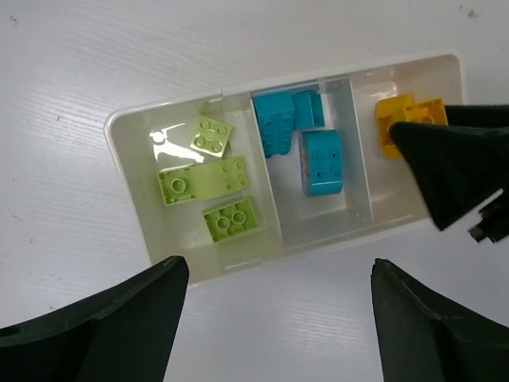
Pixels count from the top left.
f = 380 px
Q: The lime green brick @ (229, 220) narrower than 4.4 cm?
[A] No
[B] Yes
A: B
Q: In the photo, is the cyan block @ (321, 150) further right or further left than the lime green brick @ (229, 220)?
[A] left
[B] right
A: B
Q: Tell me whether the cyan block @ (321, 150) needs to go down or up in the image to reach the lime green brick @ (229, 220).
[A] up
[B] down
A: B
